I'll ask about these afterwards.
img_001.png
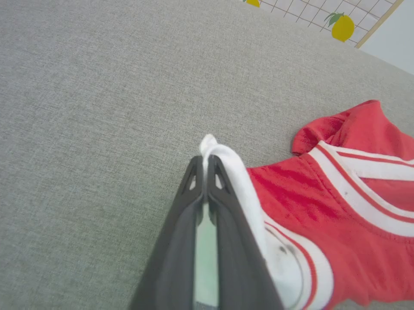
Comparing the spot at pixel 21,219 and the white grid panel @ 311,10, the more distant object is the white grid panel @ 311,10.
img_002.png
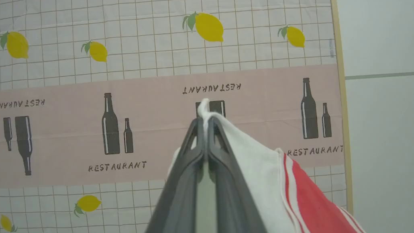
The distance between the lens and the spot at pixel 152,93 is 573 mm.
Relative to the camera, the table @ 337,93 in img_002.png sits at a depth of 602 mm.
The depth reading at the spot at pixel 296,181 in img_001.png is 157 mm.
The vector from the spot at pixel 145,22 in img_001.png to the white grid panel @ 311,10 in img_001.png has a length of 752 mm.
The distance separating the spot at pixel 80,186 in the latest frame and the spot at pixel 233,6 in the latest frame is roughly 710 mm.
